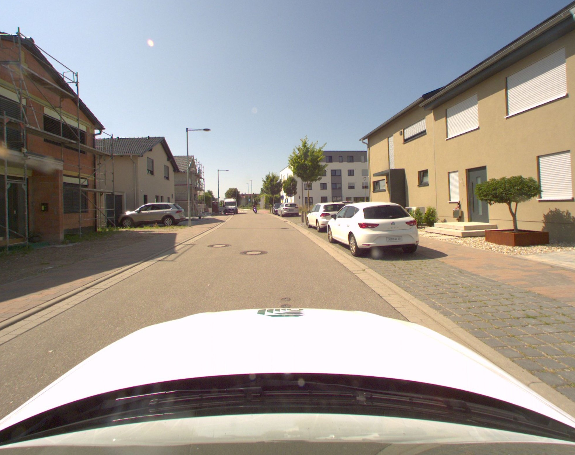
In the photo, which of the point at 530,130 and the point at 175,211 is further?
the point at 175,211

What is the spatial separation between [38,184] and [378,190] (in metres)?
19.7

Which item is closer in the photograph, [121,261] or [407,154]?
[121,261]

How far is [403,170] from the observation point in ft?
55.3

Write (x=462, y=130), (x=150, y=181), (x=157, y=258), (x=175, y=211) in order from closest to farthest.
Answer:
1. (x=157, y=258)
2. (x=462, y=130)
3. (x=175, y=211)
4. (x=150, y=181)

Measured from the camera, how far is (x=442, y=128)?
13177mm

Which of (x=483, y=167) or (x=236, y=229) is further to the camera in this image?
(x=236, y=229)

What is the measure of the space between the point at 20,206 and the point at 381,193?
65.0ft

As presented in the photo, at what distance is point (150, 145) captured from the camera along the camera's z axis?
2210 cm

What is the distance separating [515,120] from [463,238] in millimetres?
4248

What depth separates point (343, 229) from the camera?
8636mm

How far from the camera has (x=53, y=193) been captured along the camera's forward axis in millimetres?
10797

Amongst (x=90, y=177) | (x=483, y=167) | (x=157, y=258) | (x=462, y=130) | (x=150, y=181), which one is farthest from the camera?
(x=150, y=181)

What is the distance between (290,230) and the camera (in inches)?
628

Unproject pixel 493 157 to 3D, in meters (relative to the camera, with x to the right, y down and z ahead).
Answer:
(7.57, -2.58, 10.53)

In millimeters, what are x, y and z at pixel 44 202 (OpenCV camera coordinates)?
(-9664, -981, 10781)

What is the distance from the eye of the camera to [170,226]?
1764cm

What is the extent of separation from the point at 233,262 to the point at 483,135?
1056cm

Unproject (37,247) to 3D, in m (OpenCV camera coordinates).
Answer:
(-8.78, 0.70, 9.65)

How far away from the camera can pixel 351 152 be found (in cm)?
6120

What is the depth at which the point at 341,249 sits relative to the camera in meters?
8.98

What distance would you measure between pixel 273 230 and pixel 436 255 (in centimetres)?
971

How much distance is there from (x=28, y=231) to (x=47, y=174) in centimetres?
231
